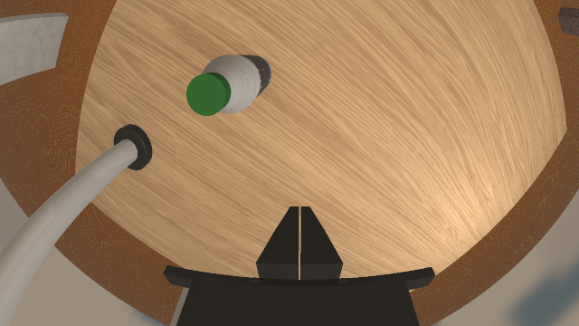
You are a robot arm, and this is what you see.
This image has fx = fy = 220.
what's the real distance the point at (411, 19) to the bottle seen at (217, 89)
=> 301 mm
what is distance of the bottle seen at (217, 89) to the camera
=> 136 mm
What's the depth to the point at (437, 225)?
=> 425 mm
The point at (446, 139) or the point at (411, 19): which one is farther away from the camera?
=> the point at (446, 139)
